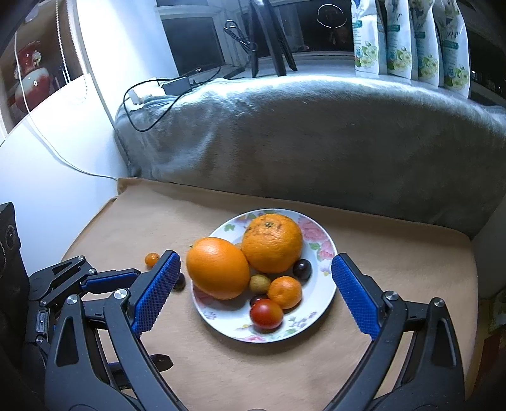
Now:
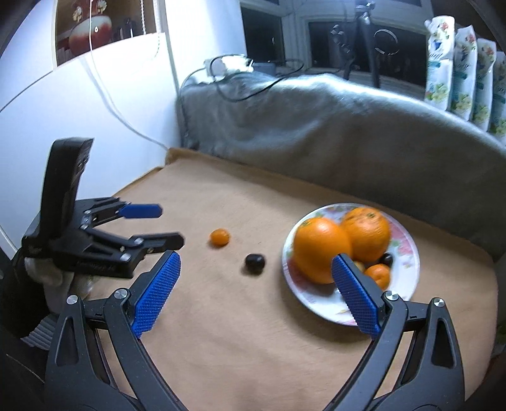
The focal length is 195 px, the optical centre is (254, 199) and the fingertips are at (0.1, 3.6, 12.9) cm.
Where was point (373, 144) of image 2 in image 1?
[269, 143]
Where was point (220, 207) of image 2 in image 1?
[155, 230]
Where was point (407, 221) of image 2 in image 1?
[339, 215]
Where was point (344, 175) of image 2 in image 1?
[254, 180]
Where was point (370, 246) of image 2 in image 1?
[267, 259]
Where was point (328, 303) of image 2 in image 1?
[231, 318]
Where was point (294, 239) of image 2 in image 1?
[186, 262]
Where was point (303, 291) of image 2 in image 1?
[205, 307]
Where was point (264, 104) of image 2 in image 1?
[170, 126]
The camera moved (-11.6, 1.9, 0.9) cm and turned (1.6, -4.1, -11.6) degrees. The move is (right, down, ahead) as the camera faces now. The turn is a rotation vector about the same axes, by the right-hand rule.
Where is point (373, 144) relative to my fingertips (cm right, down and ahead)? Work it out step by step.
Same point in image 1: (269, 143)
Lens distortion: too large to triangulate
Estimated depth ≈ 22.7 cm
Right of the camera ≈ 16.5 cm
Down from the camera ≈ -7.6 cm
From the fingertips = (right, down, depth) - fingertips = (16.5, -7.6, 22.7) - (0.1, 3.6, 12.9) = (16.4, -11.2, 9.8) cm
Would the fingertips close on that exact spot? no
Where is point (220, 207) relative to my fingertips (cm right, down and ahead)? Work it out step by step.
Same point in image 1: (155, 230)
Lens distortion: too large to triangulate
Estimated depth ≈ 34.5 cm
Right of the camera = (x - centre x) * depth / focal length = (220 - 254) * 34.5 / 195 = -6.0 cm
Down from the camera = (y - centre y) * depth / focal length = (207 - 199) * 34.5 / 195 = 1.4 cm
From the fingertips = (right, down, depth) - fingertips = (-6.0, 1.4, 34.5) - (0.1, 3.6, 12.9) = (-6.1, -2.2, 21.6) cm
Would the fingertips close on that exact spot? no
